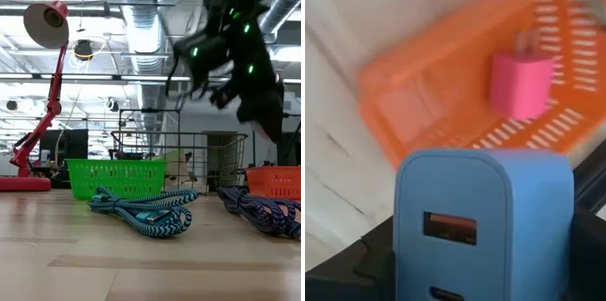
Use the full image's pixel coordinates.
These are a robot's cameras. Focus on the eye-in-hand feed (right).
Can you estimate how long the pink block seen at 521,83 is (cm)?
It's 6.0 centimetres long.
Width of the pink block seen at 521,83 please. (in cm)
I'd estimate 4.0 centimetres.
Please tell me the depth of the pale blue-grey block seen at 480,236 as seen from the camera. (in cm)
The camera is 6.6 centimetres from the pale blue-grey block seen at 480,236.
